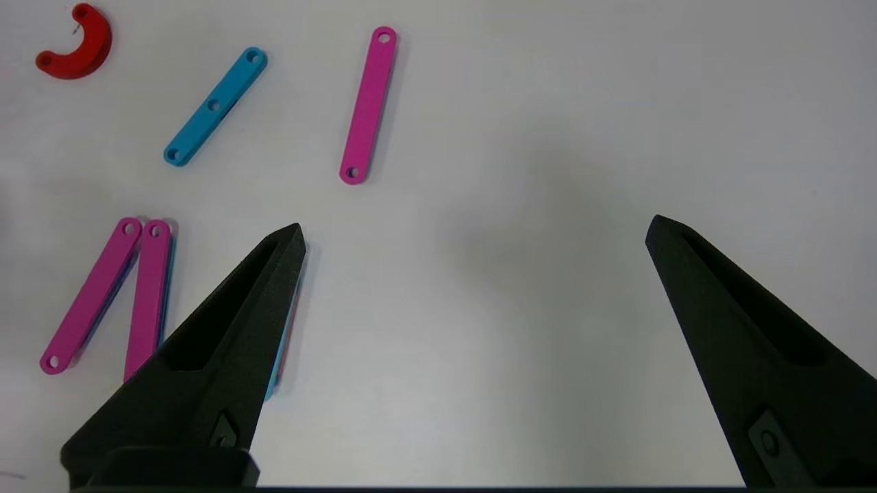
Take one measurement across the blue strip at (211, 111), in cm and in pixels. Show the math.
True span ≈ 11.8 cm
Edge pixels: (169, 163), (261, 51)
Span in the image = sqrt((261 - 169)^2 + (163 - 51)^2) = 145 px
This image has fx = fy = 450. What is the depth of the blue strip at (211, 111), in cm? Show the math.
Depth = focal length * true span / span in the image = 450 * 11.8 / 145 = 36.6 cm
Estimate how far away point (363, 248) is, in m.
0.342
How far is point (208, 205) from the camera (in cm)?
35.4
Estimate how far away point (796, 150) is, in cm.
33.5
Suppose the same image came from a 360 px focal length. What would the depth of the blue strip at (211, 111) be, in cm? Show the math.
Depth = focal length * true span / span in the image = 360 * 11.8 / 145 = 29.3 cm
